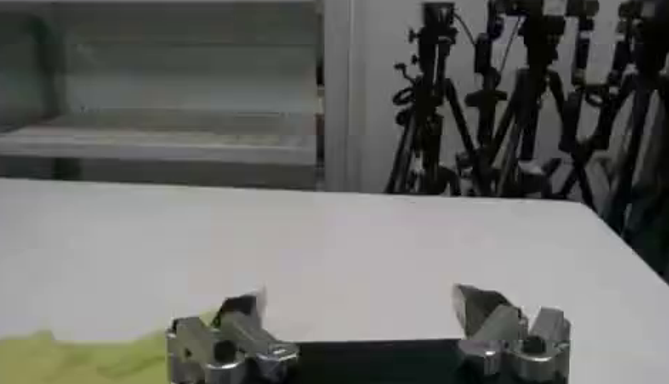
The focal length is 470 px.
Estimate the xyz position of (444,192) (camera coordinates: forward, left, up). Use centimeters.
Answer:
(116.6, -27.5, -0.2)

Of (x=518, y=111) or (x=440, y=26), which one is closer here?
(x=440, y=26)

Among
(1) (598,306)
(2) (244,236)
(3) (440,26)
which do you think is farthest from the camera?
(3) (440,26)

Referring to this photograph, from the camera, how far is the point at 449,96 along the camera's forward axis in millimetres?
1185

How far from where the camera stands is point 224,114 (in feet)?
4.902

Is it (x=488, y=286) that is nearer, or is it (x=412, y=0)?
(x=488, y=286)

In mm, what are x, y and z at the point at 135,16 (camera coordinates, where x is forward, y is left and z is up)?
(1450, 599, 530)

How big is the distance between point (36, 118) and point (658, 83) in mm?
1725

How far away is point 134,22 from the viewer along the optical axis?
1.456 metres

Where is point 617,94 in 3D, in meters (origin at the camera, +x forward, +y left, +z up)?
(1.208, -0.743, 0.256)

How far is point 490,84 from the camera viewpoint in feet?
3.689

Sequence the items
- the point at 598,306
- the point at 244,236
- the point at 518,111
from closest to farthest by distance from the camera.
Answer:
the point at 598,306 → the point at 244,236 → the point at 518,111

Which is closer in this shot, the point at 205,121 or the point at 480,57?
the point at 480,57

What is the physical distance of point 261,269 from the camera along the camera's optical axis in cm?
46.3

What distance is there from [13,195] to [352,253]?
0.502 metres

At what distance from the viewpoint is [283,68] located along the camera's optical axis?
4.727 ft

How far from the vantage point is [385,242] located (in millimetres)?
519

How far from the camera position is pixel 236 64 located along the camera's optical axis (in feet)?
4.776

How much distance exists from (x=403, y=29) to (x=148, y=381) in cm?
140.5

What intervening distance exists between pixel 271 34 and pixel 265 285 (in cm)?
112.8

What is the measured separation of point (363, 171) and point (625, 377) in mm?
1354

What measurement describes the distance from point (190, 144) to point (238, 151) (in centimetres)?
13.5

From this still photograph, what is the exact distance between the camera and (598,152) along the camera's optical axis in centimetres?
131.0
